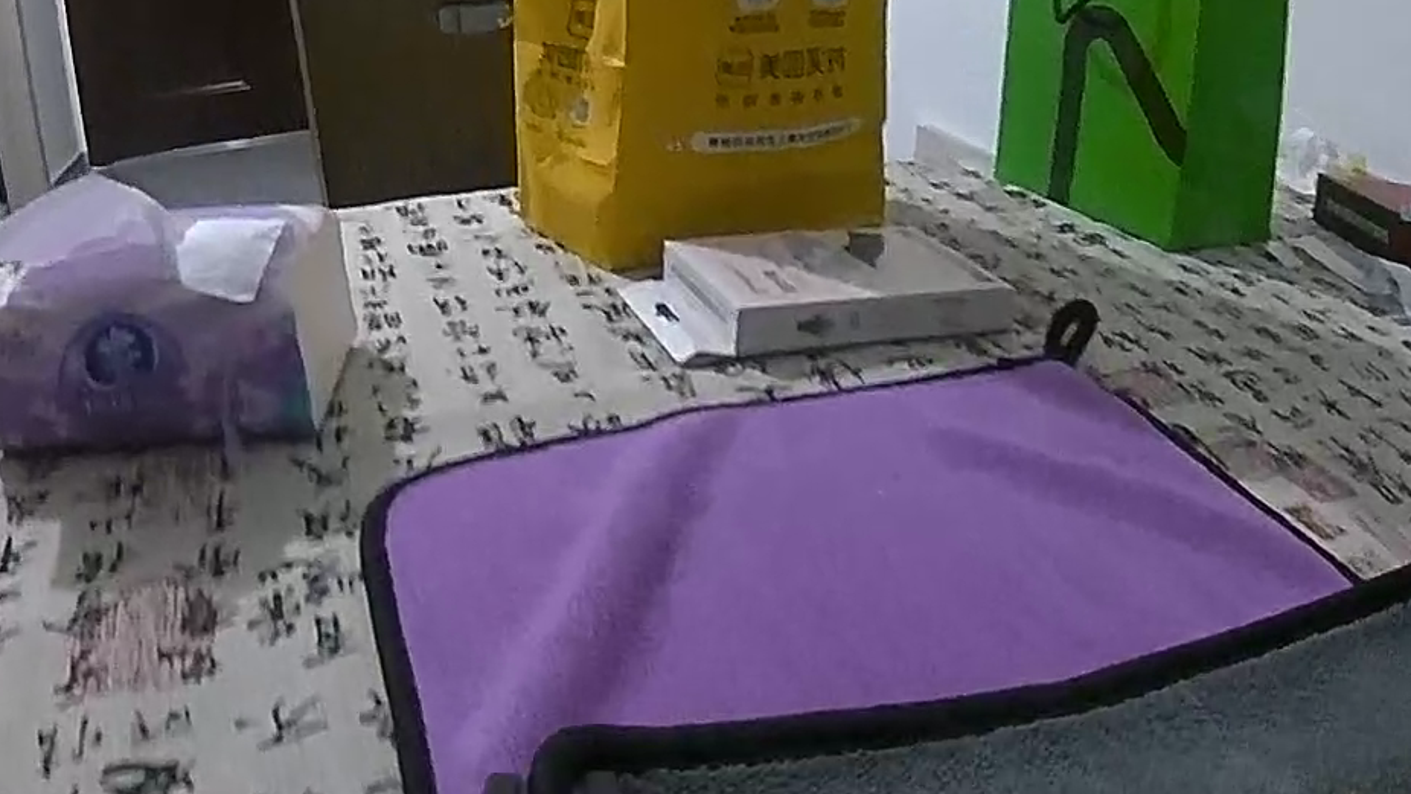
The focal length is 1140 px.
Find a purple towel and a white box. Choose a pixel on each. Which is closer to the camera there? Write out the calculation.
Purple towel: pixel (803, 558), depth ≈ 31.7 cm
White box: pixel (841, 291), depth ≈ 45.3 cm
Compare the depths: 31.7 < 45.3
Closer to the camera: purple towel
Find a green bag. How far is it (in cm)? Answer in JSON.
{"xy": [1146, 17], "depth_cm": 54.3}
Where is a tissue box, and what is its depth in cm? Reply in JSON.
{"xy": [171, 337], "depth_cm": 38.4}
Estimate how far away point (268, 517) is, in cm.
36.1
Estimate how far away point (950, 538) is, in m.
0.322
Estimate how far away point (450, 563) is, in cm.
32.4
